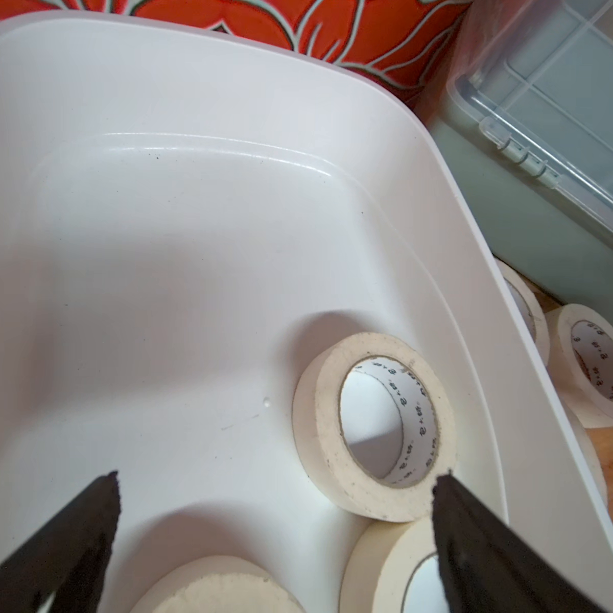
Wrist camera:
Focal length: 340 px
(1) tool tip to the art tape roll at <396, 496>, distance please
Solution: 16 cm
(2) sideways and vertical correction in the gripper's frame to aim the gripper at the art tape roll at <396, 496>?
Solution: right 8 cm, down 11 cm
